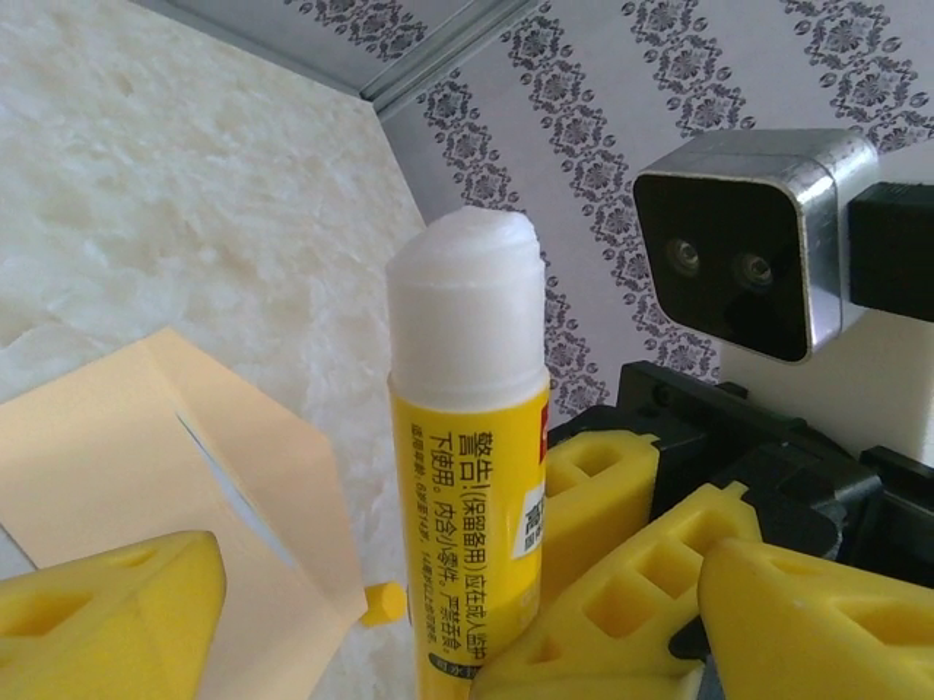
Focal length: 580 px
Q1. In standard image pixel coordinates, would the check x(the envelope) < x(the yellow cap @ x=384, y=597) pass?
A1. yes

Q2. Suppose the envelope is dragged straight away from the yellow cap @ x=384, y=597. Which way does it move in the camera's view, right or left?
A2. left

Q3. Suppose you tipped the photo onto its side so its top edge faced right. Which of the yellow cap @ x=384, y=597 or the envelope would sit nearer the right edge?
A3. the envelope

